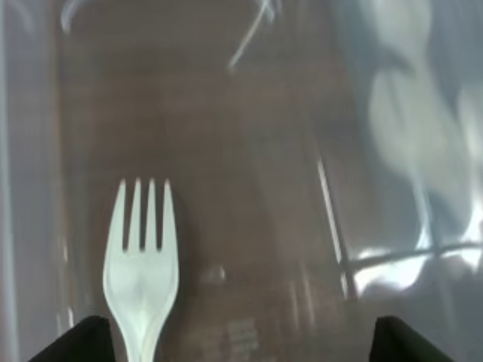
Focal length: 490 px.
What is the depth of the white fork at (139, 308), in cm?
18.8
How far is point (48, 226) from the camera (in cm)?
19.6
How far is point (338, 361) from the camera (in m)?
0.202
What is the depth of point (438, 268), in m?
0.222
